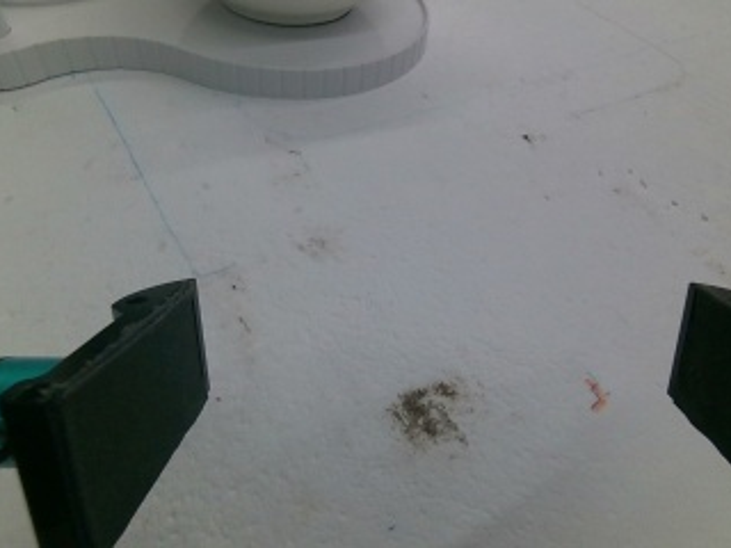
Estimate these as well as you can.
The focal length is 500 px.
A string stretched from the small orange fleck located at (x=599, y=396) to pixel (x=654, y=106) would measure 205 millimetres.
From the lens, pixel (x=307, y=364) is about 152 millimetres away.
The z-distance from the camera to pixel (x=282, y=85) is 238 millimetres.
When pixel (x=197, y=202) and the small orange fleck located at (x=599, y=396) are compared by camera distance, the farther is pixel (x=197, y=202).
